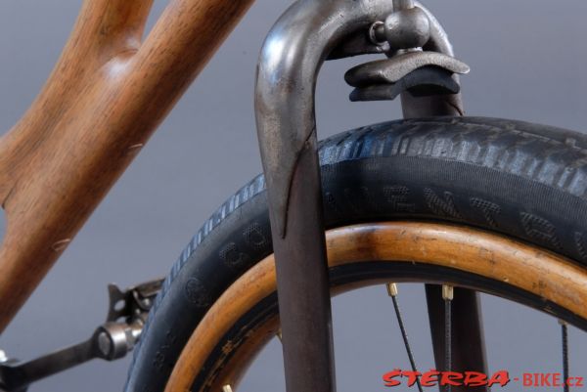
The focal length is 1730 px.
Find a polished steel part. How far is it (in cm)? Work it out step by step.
Position in the image: (401, 67)
Edge pixels: (344, 76), (464, 63)
Apparent size = √((464 - 344)² + (76 - 63)²) = 121 px
Real size ≈ 6.3 cm
Distance from the camera = focal length × real size / apparent size = 1730 × 6.3 / 121 = 90.1 cm
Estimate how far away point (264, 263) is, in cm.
99.0
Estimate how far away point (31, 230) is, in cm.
115.0
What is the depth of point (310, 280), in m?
0.897
